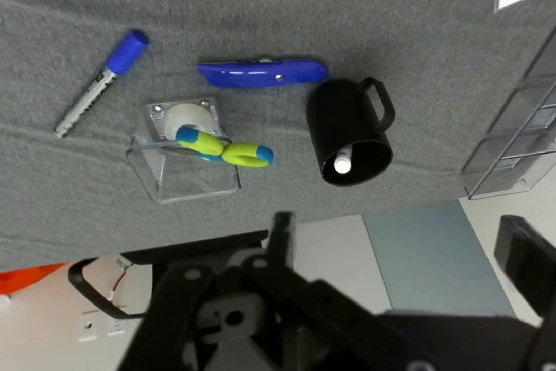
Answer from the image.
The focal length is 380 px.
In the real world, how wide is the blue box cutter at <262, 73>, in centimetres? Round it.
3 centimetres
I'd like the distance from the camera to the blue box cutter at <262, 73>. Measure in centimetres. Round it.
41 centimetres
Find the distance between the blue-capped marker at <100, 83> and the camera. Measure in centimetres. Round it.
37 centimetres
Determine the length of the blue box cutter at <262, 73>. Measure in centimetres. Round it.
14 centimetres
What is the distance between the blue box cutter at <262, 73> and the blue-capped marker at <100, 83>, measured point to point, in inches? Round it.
6 inches
